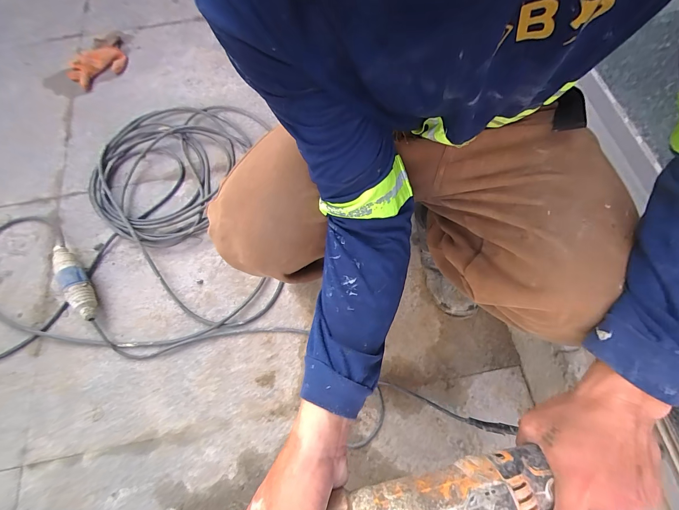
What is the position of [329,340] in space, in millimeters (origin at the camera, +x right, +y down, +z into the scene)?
(-9, 79, 281)

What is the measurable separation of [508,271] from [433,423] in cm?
40.0

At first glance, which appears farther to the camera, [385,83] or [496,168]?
[496,168]

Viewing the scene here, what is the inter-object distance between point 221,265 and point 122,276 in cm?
22.9

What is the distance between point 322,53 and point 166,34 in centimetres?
101.0

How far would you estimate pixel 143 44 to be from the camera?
3.022 ft

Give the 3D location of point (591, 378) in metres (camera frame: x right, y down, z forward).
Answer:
(0.224, 0.110, 0.271)

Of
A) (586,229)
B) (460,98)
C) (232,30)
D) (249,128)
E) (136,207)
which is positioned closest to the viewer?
(232,30)

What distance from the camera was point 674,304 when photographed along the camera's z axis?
23.4 centimetres

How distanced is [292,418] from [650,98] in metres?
0.814

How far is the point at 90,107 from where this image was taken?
827 millimetres

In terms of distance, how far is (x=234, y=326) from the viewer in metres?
0.653

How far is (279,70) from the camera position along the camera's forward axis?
0.226 meters

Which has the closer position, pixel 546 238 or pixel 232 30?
pixel 232 30

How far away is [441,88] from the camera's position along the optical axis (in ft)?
0.794

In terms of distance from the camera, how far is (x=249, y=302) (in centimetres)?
67.3

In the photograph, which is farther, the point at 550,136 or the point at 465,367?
the point at 465,367

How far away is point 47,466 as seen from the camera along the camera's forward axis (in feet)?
1.879

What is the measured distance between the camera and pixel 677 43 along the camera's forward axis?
0.438m

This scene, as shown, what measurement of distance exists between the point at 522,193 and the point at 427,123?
0.142 m

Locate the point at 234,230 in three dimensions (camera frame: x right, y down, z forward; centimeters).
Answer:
(-10.8, -2.5, 31.5)

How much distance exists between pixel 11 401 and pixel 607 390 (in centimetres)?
98.1

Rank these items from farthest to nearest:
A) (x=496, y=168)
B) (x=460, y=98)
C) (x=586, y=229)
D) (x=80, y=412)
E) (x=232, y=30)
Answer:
(x=80, y=412), (x=496, y=168), (x=586, y=229), (x=460, y=98), (x=232, y=30)
